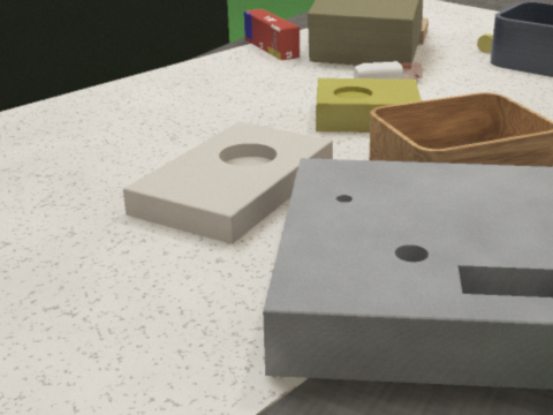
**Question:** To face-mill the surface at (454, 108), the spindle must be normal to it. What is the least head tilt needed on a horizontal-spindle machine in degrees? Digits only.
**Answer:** 0

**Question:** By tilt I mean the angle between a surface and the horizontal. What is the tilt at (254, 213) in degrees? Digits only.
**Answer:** 90

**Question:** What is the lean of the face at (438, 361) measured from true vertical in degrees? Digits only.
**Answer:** 0

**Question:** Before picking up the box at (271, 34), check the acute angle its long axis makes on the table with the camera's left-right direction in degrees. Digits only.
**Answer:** 64

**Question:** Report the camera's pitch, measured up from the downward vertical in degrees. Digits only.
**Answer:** 63

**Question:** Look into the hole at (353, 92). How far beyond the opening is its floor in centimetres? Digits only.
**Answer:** 0.3

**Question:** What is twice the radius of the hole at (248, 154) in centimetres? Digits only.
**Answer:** 2.8

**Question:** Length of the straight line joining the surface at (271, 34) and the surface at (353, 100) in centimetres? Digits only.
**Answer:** 15.8

